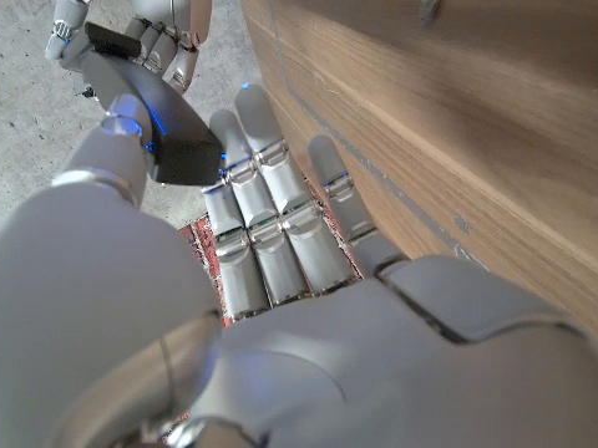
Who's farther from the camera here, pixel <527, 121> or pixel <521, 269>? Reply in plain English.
Comparing how far pixel <527, 121> and pixel <521, 269> are from the camera, the farther is pixel <521, 269>.
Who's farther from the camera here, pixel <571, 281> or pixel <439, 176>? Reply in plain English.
Comparing how far pixel <571, 281> and pixel <439, 176> are from the camera, the farther is pixel <439, 176>.
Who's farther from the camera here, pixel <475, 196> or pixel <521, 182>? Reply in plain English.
Comparing how far pixel <475, 196> and pixel <521, 182> are from the camera, the farther is pixel <475, 196>.
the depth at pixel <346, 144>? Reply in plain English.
Pixel <346, 144> is at a depth of 41.9cm.
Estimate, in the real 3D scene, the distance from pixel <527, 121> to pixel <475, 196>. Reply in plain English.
Pixel <527, 121> and pixel <475, 196> sit about 7.0cm from each other.
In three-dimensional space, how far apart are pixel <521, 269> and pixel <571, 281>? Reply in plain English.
Going straight from pixel <521, 269> to pixel <571, 281> covers 3.1cm.
